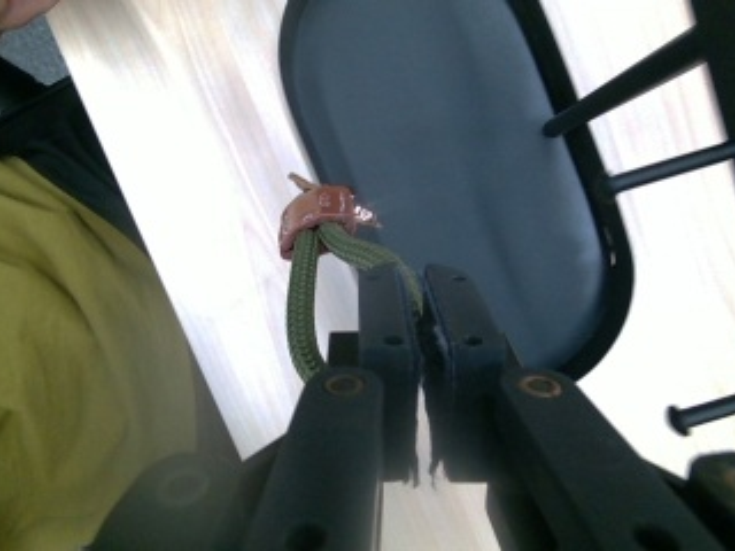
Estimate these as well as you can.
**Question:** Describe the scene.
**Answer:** A black gripper holds a green braided cord with a brown leather-like band over a pale wooden table. A dark tray with rounded corners lies on the table, with black rods at the right. Part of a person in yellow-green clothing is visible at the left.

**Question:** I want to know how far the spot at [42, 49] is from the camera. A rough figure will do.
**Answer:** Approximately 88 centimeters

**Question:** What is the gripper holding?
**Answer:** A green cord loop

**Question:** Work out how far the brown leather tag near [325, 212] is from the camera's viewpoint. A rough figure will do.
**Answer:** Approximately 15 centimeters

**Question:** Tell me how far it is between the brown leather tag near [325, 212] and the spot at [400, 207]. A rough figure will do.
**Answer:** Approximately 18 centimeters

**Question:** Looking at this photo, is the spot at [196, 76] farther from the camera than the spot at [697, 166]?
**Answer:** Yes

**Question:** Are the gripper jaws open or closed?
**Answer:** Nearly closed

